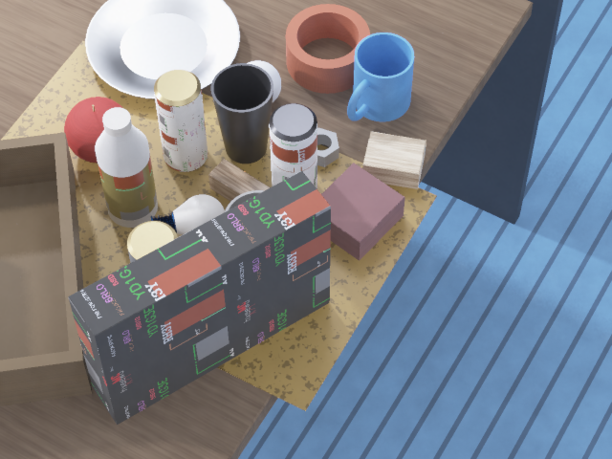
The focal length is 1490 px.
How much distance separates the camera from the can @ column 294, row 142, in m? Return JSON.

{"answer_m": 1.63}

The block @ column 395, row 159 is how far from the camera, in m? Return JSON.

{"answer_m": 1.73}

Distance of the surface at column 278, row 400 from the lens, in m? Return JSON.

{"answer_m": 2.28}

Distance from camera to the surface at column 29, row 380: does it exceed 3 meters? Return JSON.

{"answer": false}

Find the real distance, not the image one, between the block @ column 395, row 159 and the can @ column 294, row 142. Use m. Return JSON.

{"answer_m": 0.16}

